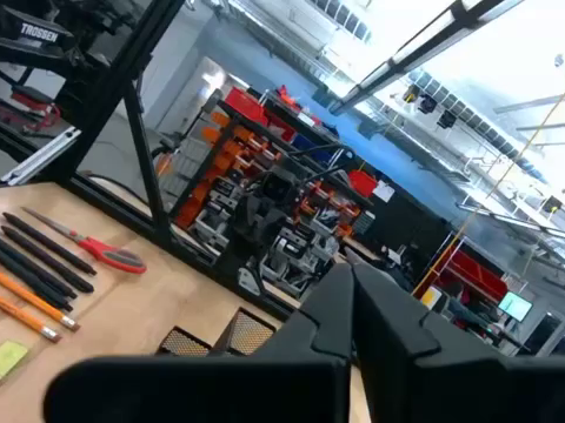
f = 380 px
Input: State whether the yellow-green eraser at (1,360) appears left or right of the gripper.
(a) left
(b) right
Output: a
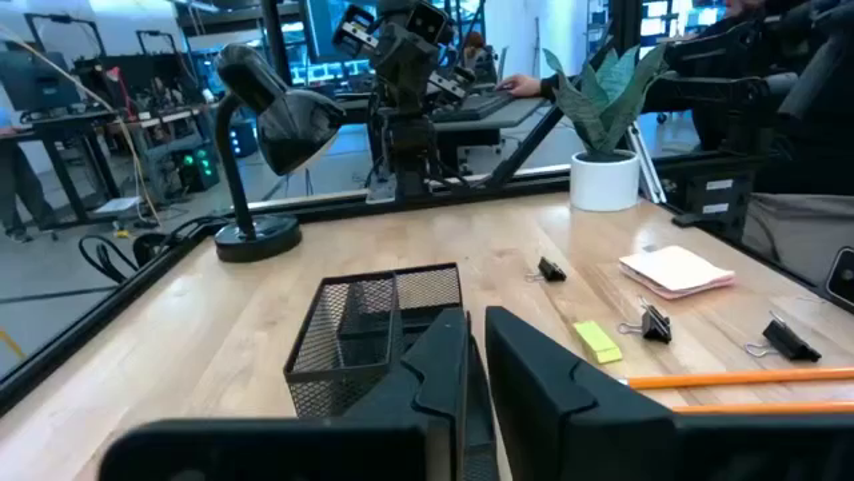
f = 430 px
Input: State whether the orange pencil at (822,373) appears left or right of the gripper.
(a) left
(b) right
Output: b
